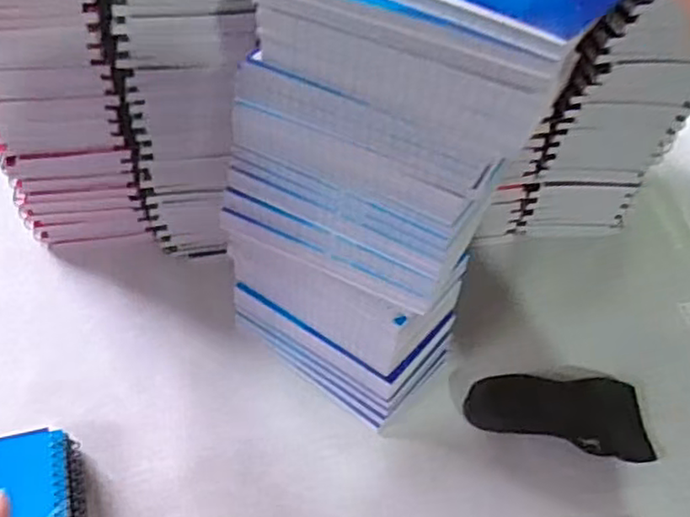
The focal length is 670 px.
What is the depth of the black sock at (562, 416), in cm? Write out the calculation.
Endpoints: (462, 407), (652, 442)
Real size ≈ 12.9 cm
Size in the image = √((652 - 462)² + (442 - 407)²) = 193 px
Distance = focal length · real size / size in the image = 670 · 12.9 / 193 = 44.8 cm
